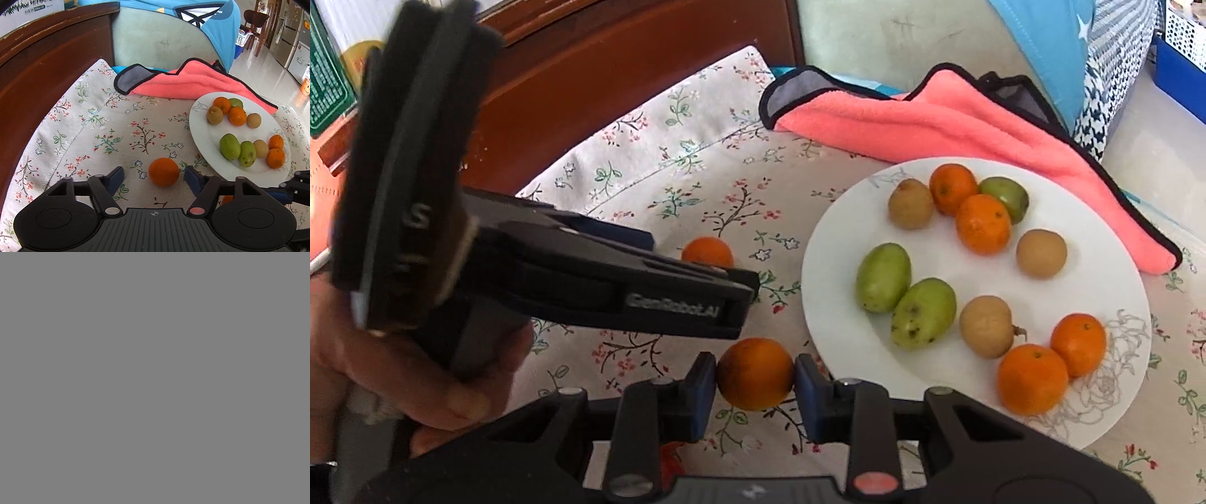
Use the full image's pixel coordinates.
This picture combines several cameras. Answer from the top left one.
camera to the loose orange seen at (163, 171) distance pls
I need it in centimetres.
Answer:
14.5 cm
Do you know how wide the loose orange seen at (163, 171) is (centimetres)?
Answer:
3.3 cm
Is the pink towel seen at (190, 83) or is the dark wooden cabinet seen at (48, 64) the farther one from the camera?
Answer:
the pink towel
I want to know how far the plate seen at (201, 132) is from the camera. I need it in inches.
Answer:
7.9 in
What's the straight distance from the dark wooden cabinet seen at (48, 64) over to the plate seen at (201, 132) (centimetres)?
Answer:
25.4 cm
